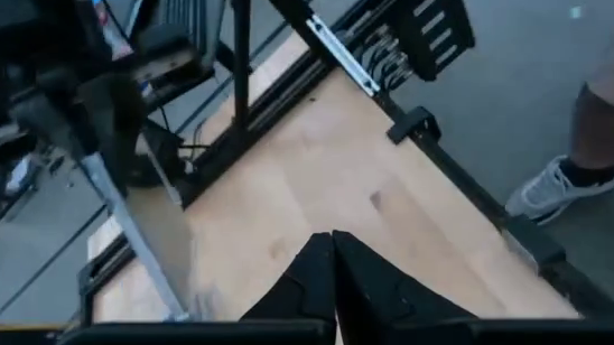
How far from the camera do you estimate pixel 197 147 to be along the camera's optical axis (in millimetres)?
721

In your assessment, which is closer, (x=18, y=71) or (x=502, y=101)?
(x=18, y=71)

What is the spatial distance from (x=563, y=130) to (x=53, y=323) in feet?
10.179

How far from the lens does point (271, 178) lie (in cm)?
60.1

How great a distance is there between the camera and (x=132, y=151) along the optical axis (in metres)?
0.255

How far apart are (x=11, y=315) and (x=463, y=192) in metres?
3.734

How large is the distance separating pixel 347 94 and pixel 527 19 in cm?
113.4

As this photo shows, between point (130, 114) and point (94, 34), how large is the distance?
0.193 ft

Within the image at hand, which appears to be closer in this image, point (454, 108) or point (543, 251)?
point (543, 251)

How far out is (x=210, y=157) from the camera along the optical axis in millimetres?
690

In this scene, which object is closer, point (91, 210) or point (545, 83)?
point (545, 83)

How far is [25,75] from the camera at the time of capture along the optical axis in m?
0.221

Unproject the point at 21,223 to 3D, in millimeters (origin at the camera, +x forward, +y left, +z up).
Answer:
(3553, 2912, -520)

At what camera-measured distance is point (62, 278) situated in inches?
102.89

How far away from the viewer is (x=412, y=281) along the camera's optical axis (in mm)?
74

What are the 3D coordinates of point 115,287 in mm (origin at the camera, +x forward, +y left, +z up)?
(726, 394, -237)

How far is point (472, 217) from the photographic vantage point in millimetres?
396

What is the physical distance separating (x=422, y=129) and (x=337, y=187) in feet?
0.452

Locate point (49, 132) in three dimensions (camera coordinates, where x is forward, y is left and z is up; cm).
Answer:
(21.9, 16.0, 2.5)

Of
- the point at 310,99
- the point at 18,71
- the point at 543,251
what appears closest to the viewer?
the point at 18,71

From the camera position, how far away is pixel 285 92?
64.8 cm

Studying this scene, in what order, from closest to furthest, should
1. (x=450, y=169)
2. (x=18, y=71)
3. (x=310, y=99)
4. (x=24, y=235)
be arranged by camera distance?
1. (x=18, y=71)
2. (x=450, y=169)
3. (x=310, y=99)
4. (x=24, y=235)

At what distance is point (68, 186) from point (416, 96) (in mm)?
3221
